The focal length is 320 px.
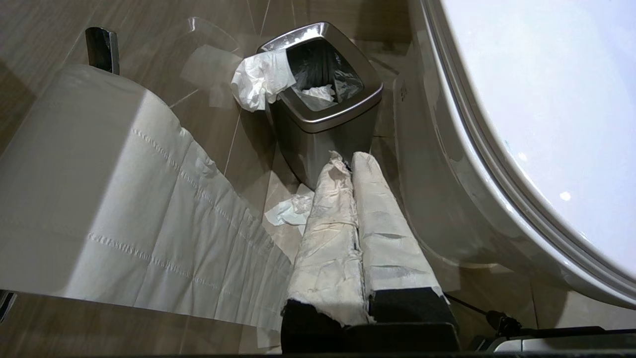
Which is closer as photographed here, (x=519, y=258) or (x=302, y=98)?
(x=519, y=258)

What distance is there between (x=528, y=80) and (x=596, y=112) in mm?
74

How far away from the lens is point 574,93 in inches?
13.83

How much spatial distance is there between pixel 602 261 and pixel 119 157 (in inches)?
15.07

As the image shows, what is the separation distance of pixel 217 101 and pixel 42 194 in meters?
0.36

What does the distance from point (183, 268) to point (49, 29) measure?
179 millimetres

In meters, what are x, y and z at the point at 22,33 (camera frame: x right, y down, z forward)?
(-0.178, -0.092, 0.194)

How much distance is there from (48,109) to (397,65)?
3.275 feet

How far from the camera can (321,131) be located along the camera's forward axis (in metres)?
0.57

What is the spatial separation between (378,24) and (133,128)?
0.99 metres

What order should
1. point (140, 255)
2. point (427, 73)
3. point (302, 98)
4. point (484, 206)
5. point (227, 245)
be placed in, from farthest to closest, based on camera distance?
point (302, 98) → point (427, 73) → point (484, 206) → point (227, 245) → point (140, 255)

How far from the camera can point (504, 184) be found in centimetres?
33.4

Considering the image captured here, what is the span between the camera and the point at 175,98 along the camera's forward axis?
0.36 m

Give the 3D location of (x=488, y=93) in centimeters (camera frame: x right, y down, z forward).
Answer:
(18.8, -10.2, 35.7)

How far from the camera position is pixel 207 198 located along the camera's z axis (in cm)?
23.8

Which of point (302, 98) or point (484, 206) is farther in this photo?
point (302, 98)

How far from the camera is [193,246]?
0.747 ft

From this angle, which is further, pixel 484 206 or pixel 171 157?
pixel 484 206

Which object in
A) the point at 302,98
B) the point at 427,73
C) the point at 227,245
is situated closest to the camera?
the point at 227,245

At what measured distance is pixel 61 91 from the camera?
0.15 meters

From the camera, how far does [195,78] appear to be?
401mm

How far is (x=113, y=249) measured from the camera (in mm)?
154

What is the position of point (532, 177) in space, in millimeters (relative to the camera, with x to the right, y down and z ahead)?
(208, -8, 313)
